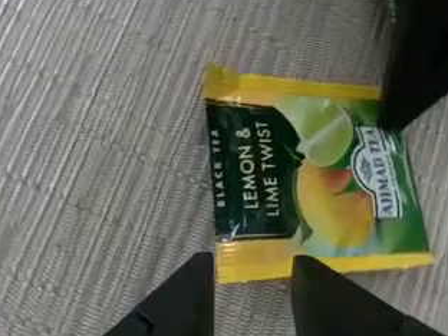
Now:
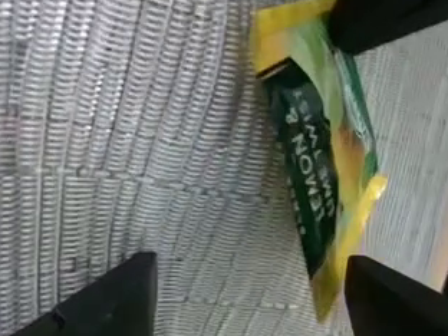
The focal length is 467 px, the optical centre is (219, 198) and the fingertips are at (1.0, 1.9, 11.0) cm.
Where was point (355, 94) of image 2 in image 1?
[393, 167]
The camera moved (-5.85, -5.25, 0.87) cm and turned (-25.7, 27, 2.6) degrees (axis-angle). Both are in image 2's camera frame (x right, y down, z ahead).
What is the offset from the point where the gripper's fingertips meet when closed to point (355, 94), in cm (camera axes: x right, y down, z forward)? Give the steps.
In image 1: (393, 167)
Lens distortion: small
With the camera's turn undone = (393, 167) rotated by (25.7, -27, -2.6) degrees = (163, -64)
Parallax in x = 163 - 355 = -192 px
Pixels from centre = 163 - 219 = -56 px
Depth = (focal length * move right - pixels from centre * move ahead) / parallax = (467 * (-5.85) - (-56) * 0.87) / (-192) = (-2731.95 - (-48.72)) / (-192) = -2683.23 / (-192) = 14.0 cm
Right of the camera = (x - centre x) * depth / focal length = (355 - 219) * 14.0 / 467 = 4.1 cm
Down from the camera = (y - centre y) * depth / focal length = (94 - 198) * 14.0 / 467 = -3.1 cm
From the fingertips = (right, down, depth) - fingertips = (4.1, -3.1, 14.0) - (1.0, 1.9, 11.0) = (3.1, -5.0, 3.0) cm
Is that point where the fingertips would close? no
